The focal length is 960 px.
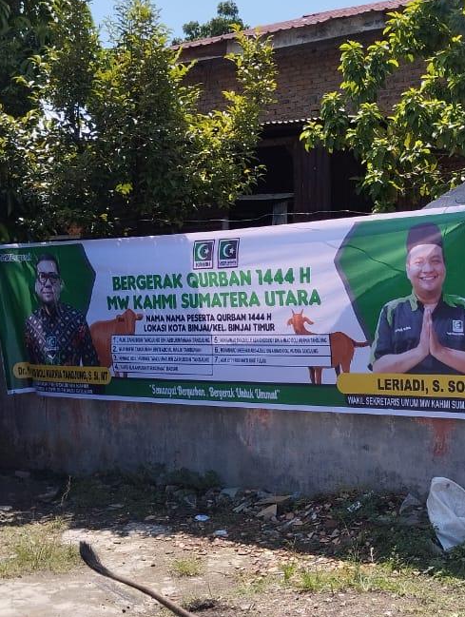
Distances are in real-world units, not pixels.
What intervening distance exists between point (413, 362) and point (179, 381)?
2292mm

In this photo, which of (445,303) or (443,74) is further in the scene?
(443,74)

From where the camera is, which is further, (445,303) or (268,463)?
(268,463)

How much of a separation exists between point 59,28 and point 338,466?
524 cm

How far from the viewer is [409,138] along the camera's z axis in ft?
32.0

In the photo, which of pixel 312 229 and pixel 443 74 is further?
pixel 443 74

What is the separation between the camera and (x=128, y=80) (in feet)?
30.4

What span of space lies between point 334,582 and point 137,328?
333 centimetres

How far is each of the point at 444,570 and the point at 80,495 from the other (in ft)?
11.7

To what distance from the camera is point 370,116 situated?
1005 centimetres

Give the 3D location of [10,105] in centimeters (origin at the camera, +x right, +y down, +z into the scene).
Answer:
(-237, -218, 1059)

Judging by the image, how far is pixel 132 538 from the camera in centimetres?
696

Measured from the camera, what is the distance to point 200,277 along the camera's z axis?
25.4 feet

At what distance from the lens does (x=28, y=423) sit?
9375mm

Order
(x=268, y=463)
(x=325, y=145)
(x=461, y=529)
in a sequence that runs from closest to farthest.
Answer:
(x=461, y=529), (x=268, y=463), (x=325, y=145)

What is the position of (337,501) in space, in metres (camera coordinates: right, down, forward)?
(0.76, 1.41, 6.90)

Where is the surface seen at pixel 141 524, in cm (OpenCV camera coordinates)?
(-70, 165, 732)

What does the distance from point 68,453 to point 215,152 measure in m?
3.26

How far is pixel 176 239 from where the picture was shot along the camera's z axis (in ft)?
26.1

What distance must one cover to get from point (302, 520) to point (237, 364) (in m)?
1.36

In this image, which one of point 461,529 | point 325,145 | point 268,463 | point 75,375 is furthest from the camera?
point 325,145

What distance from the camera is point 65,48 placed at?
942 cm

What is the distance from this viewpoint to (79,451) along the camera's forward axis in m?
8.89
